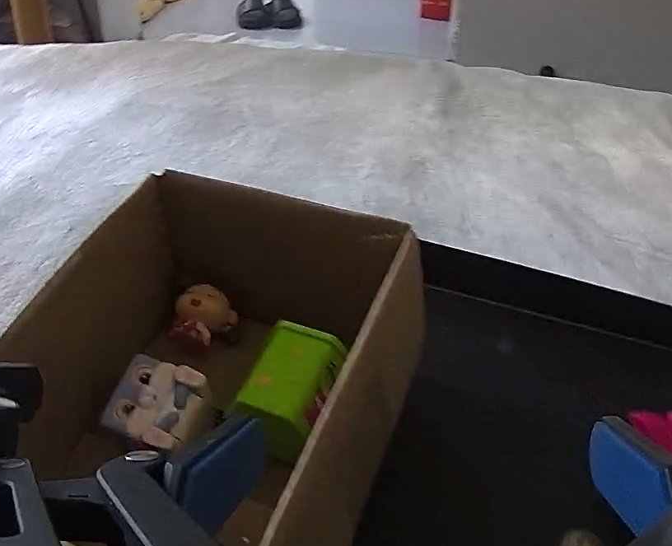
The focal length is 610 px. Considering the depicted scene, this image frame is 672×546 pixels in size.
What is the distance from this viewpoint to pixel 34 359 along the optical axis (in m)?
0.261

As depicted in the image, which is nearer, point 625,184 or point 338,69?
point 625,184

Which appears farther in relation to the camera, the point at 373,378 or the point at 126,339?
the point at 126,339

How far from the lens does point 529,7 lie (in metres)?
1.429

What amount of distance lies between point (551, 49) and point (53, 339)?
1535 mm

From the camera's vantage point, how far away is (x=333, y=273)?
31.8cm

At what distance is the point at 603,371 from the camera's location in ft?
1.100

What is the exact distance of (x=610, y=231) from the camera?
0.449 metres

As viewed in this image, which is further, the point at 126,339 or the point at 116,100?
the point at 116,100

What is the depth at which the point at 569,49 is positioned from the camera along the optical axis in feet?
4.815

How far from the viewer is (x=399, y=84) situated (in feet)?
2.145

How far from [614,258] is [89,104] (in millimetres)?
574

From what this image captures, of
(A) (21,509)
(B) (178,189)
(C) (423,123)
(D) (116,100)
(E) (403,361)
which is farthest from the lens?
(D) (116,100)

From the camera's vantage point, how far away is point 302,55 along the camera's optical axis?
0.721 metres

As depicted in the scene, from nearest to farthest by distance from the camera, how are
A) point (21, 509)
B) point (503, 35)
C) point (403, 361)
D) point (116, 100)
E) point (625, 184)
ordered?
point (21, 509) → point (403, 361) → point (625, 184) → point (116, 100) → point (503, 35)

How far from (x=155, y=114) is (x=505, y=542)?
0.537m

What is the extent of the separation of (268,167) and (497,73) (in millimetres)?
306

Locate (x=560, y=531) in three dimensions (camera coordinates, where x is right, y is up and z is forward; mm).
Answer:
(106, -127, 265)

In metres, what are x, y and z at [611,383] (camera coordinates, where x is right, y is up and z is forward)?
(0.159, -0.065, 0.328)

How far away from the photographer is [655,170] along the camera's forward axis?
50.3 cm

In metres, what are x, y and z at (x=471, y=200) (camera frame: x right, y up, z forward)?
(0.109, 0.059, 0.486)

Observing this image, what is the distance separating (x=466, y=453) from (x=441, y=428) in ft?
0.065

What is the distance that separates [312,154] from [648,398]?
1.165 ft
